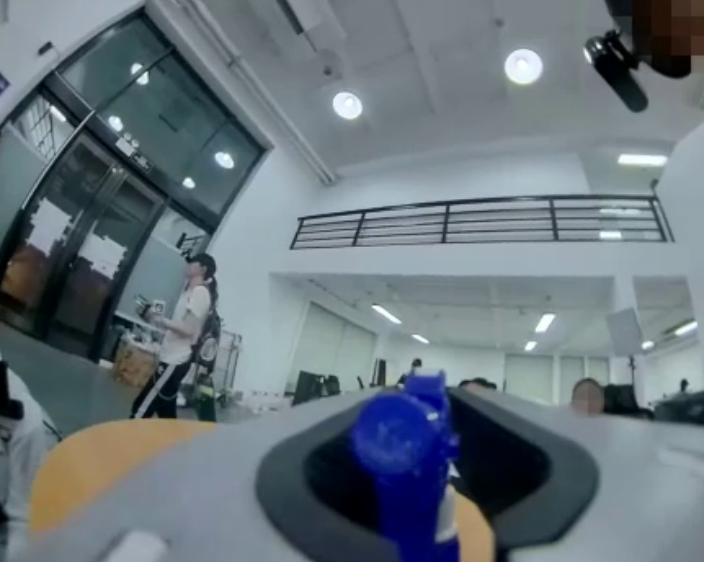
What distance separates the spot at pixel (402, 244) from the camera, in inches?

118.5

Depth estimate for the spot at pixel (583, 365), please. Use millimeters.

3711

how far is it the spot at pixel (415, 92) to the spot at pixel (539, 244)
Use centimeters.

287.0

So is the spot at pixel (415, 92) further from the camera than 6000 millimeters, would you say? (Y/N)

N

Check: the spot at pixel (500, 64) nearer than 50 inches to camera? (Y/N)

N

